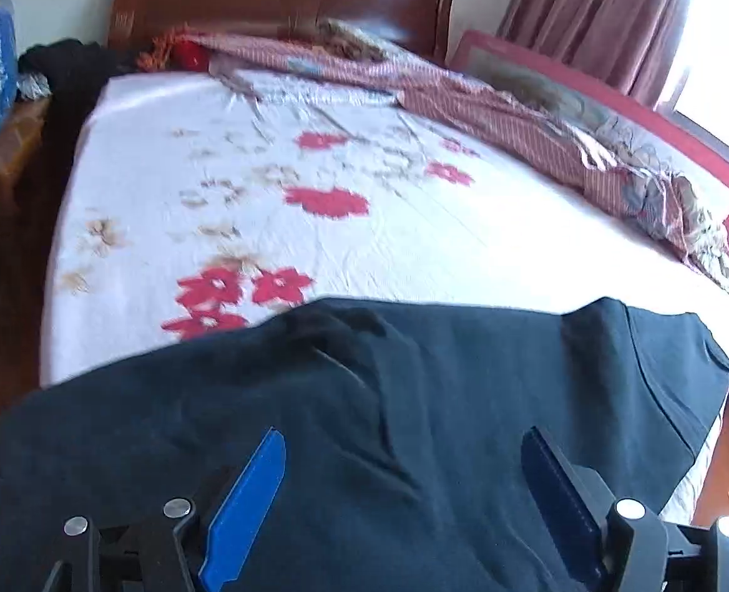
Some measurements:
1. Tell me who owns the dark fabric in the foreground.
Can't tell from the photo.
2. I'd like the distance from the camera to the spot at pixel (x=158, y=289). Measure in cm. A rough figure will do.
It's roughly 28 centimetres from the lens.
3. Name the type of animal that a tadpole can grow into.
A tadpole can grow into a frog or a toad.
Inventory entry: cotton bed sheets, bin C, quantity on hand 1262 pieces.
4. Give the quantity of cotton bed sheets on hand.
The quantity on hand is 1262 pieces.
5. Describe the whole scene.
A bed with a white floral sheet stands in a room with a wooden headboard at the far end and a curtained window on the right. A dark piece of fabric is spread across the near part of the bed, and a crumpled striped cloth lies along the far and right edges.
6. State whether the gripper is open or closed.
The gripper is open.
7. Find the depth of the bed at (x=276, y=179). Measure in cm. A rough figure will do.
47 centimetres or so.
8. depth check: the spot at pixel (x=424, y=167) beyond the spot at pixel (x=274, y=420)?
Yes.
